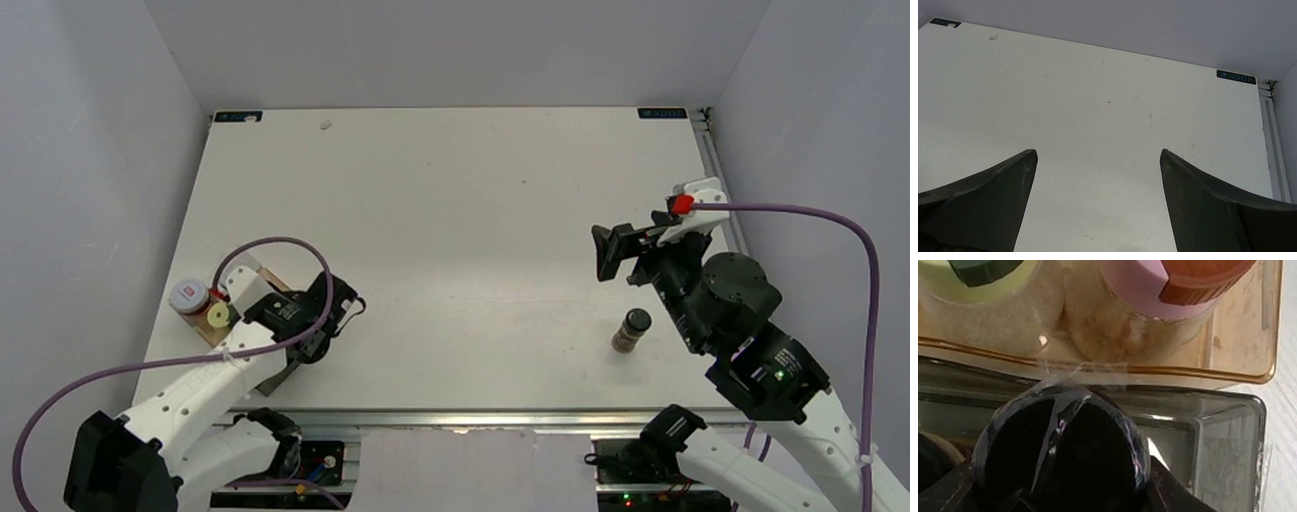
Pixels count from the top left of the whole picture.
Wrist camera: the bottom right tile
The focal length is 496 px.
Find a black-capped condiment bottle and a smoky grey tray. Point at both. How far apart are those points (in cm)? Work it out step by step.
Black-capped condiment bottle: pixel (1058, 453), depth ≈ 11.8 cm
Smoky grey tray: pixel (1234, 434), depth ≈ 19.9 cm
Offset across the image ≈ 6.7 cm
Depth offset = 19.9 - 11.8 = 8.1 cm
Distance = sqrt(offset across the image^2 + depth offset^2) = sqrt(6.7^2 + 8.1^2) = 10.5 cm
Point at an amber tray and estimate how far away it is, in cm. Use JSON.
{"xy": [1259, 341], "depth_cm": 18.4}
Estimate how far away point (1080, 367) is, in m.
0.198
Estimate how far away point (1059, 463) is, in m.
0.118
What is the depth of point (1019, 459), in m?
0.119
